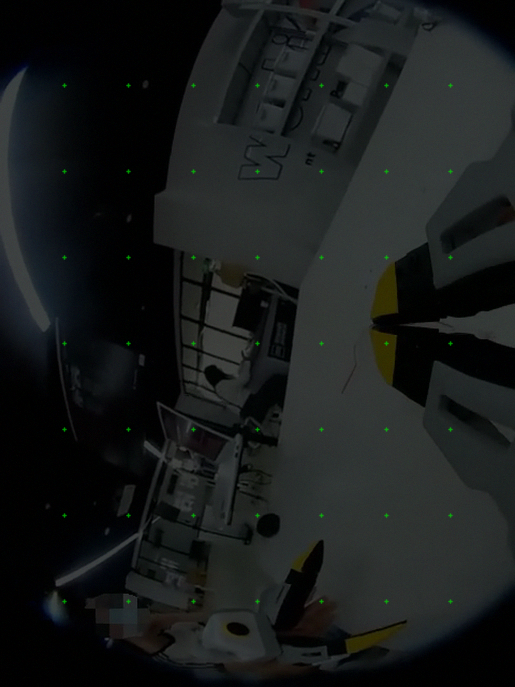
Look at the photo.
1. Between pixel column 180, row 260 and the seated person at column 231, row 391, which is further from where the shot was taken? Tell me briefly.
That's pixel column 180, row 260.
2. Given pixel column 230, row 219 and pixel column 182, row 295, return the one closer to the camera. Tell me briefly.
It's pixel column 230, row 219.
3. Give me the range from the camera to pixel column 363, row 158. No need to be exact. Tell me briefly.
The camera is 65 cm from pixel column 363, row 158.
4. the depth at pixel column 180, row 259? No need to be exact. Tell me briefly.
Its depth is about 357 cm.
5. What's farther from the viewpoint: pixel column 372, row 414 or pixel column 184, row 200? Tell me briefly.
Pixel column 184, row 200 sits farther back.
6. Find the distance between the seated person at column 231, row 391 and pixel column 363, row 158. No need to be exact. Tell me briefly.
Around 228 cm.
